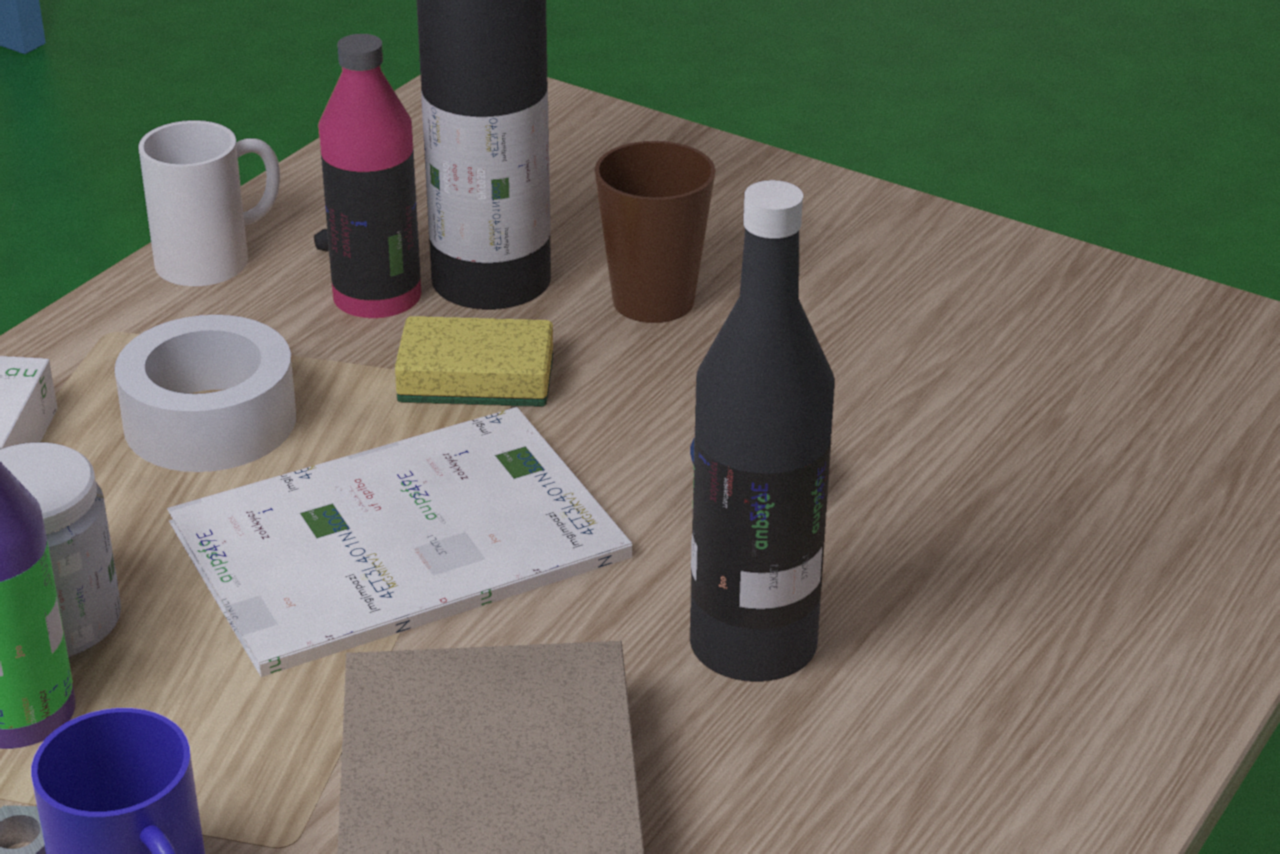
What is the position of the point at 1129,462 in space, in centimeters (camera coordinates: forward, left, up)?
(152.3, -32.1, -2.3)

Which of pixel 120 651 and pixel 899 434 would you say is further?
pixel 899 434

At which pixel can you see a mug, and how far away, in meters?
(200, 200), 1.655 meters

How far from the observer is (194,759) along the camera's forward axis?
128.8cm

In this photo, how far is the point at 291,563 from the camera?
1.41 meters

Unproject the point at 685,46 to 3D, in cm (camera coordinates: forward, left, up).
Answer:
(338.3, -6.6, 55.4)

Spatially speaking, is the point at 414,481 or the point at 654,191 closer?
the point at 414,481

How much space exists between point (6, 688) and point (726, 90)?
2146 millimetres

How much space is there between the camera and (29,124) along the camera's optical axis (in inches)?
124.96

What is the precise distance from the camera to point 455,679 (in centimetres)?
127.9

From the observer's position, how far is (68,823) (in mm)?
1123

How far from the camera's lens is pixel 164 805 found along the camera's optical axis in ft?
3.71

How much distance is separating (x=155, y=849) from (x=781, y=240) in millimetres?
437

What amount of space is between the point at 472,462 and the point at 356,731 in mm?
293

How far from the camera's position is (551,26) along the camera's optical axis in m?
3.44

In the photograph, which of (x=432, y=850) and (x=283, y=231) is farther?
(x=283, y=231)

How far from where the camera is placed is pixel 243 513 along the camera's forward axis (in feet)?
4.77

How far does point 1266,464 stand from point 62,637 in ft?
2.54
